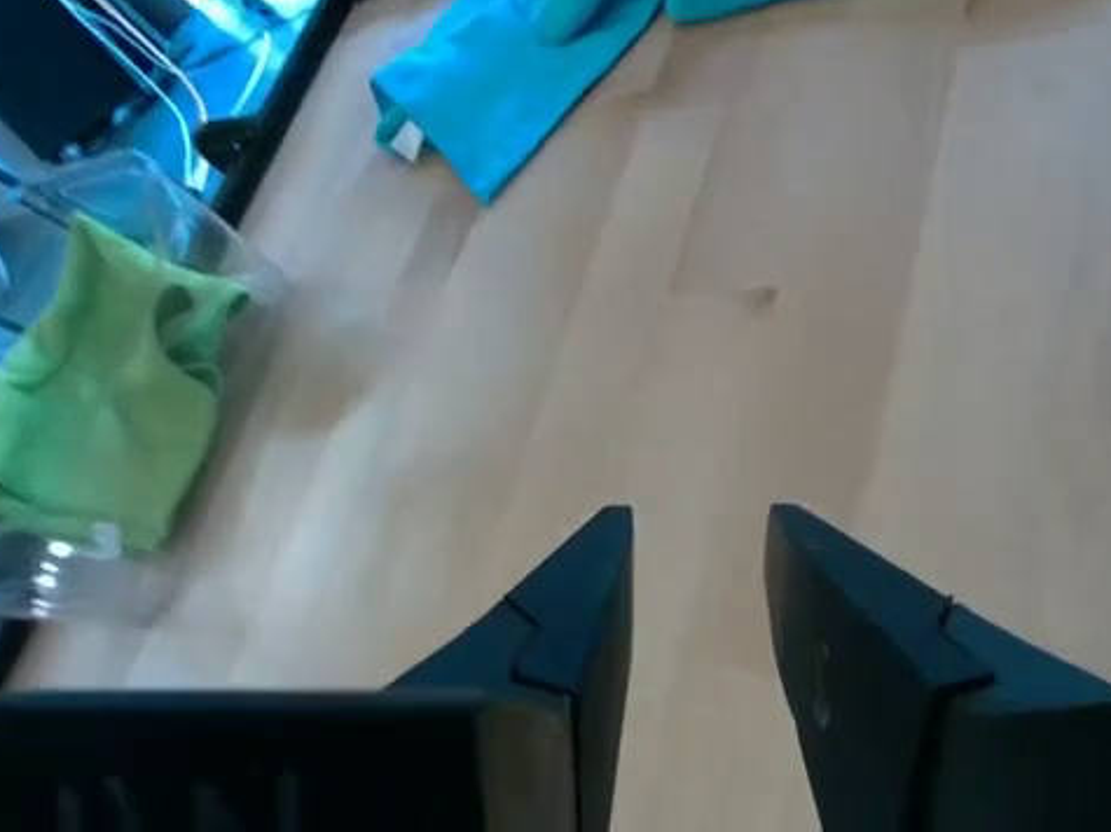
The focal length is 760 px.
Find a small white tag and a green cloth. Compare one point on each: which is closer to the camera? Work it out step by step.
Small white tag: pixel (410, 134), depth ~ 45.4 cm
Green cloth: pixel (87, 435), depth ~ 39.8 cm
Comparison: 39.8 < 45.4
Answer: green cloth
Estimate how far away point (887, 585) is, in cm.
7.8
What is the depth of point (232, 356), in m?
0.487
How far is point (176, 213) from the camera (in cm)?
43.1
